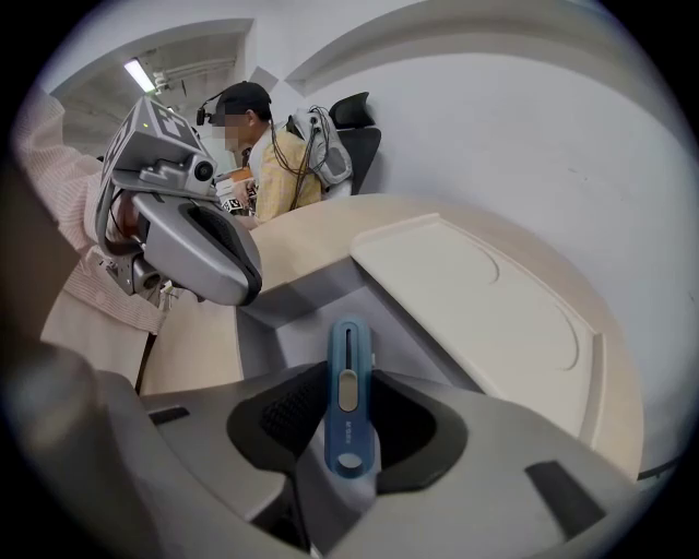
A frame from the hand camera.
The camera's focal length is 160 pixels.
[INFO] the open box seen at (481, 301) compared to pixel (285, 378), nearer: pixel (285, 378)
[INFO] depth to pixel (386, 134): 617 mm
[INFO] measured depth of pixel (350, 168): 620 mm
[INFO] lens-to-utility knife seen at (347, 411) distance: 94 mm
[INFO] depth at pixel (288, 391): 63 mm
